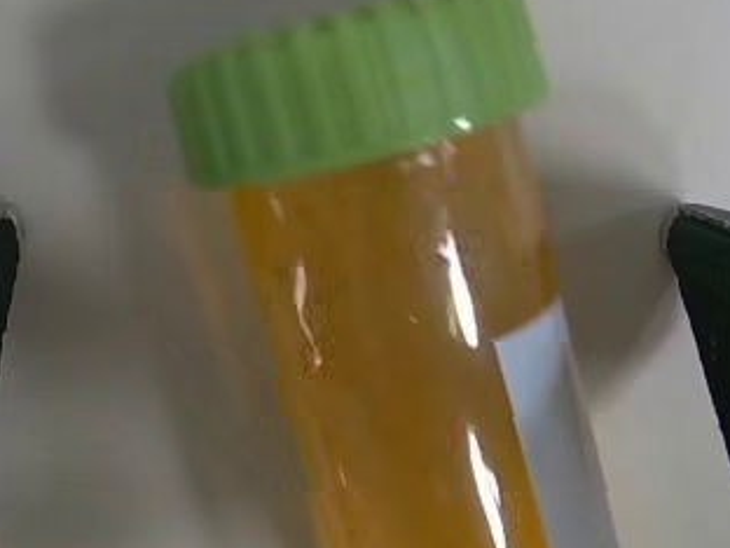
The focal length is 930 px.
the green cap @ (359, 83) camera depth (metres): 0.08
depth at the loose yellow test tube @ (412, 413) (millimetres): 83
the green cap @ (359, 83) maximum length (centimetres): 4
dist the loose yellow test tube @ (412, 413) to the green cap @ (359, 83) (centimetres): 3
